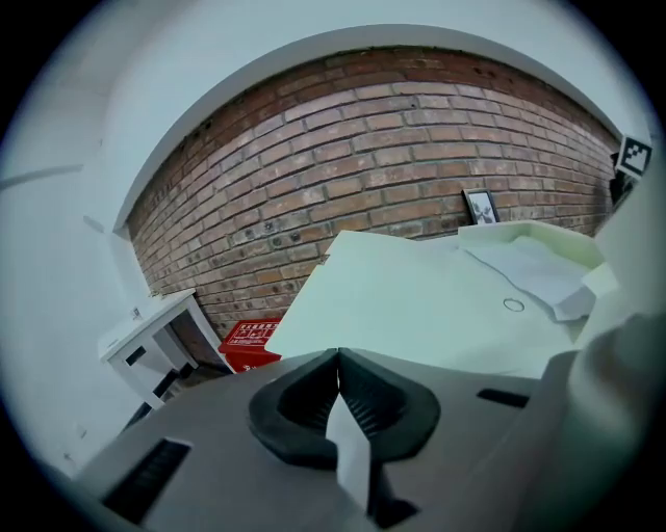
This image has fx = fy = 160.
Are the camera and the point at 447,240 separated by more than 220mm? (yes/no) Yes
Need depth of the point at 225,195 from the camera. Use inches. 19.7in
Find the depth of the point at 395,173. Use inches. 16.2in
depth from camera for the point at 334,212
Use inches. 18.8in
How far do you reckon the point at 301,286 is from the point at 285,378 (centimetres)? 53.5cm
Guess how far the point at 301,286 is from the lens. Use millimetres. 587mm
